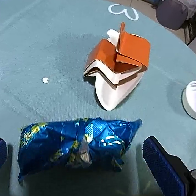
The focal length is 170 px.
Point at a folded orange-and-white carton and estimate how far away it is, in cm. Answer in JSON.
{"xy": [119, 63], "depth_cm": 13.3}
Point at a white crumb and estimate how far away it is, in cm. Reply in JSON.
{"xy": [45, 80], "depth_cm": 14.9}
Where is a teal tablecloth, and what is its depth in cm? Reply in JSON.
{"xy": [47, 40], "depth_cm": 17.1}
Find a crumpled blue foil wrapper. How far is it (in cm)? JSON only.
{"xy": [75, 145], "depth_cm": 10.3}
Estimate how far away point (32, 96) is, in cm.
14.2
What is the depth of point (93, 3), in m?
0.21
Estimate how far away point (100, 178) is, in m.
0.12
